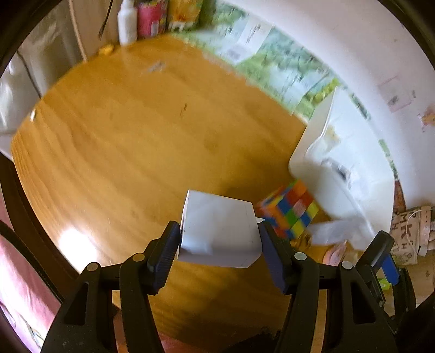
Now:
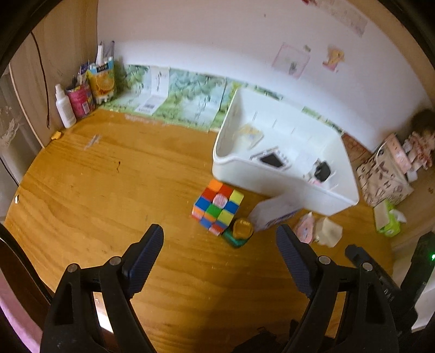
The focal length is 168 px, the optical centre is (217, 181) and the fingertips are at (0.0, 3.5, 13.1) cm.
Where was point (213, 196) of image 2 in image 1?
[295, 201]
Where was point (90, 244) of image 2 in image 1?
[118, 200]
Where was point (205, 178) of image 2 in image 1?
[281, 166]
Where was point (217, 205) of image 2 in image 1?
[295, 212]
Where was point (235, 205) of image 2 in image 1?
[307, 218]
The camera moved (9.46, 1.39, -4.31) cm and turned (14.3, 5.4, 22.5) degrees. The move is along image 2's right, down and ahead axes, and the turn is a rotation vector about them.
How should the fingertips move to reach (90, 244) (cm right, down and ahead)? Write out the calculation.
In image 1: (118, 200)
Lens distortion: too large to triangulate
Depth by eye ≈ 19.5 cm
Right of the camera ≈ -20.1 cm
Down from the camera ≈ 10.0 cm
From the fingertips = (right, down, depth) - fingertips = (-20.1, 10.0, 19.5) - (0.0, 3.5, 13.1) = (-20.1, 6.5, 6.4) cm
Between the fingers? no
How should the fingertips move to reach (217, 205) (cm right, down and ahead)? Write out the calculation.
In image 1: (295, 212)
Lens distortion: too large to triangulate
Depth by eye ≈ 22.3 cm
Right of the camera = (x - centre x) * depth / focal length = (217 - 217) * 22.3 / 168 = 0.0 cm
Down from the camera = (y - centre y) * depth / focal length = (205 - 181) * 22.3 / 168 = 3.2 cm
From the fingertips = (right, down, depth) - fingertips = (0.0, 3.2, 22.3) - (0.0, 3.5, 13.1) = (0.0, -0.3, 9.2) cm
Between the fingers? no
